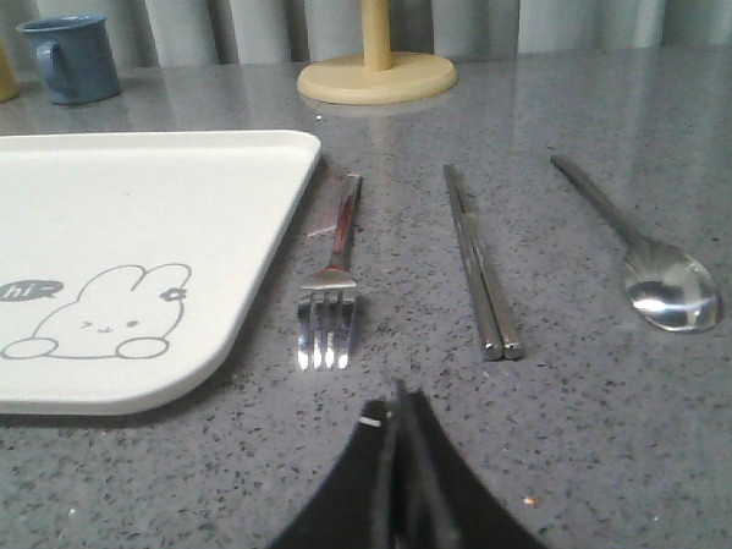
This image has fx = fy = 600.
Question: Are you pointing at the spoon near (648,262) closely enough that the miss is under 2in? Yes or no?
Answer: No

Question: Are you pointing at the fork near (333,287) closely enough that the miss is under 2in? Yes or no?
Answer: Yes

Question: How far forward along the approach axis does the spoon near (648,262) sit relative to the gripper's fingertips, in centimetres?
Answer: 16

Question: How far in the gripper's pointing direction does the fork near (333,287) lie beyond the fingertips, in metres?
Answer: 0.13

